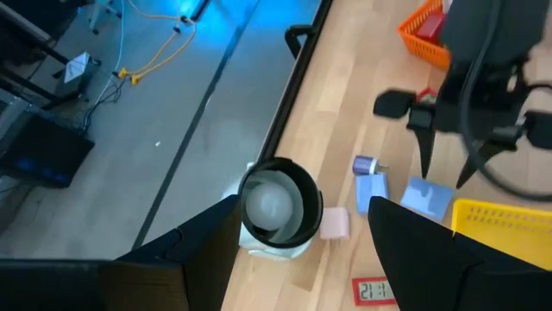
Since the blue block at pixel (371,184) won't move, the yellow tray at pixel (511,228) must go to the left in the image to meet it.
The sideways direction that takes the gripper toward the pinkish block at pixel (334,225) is right.
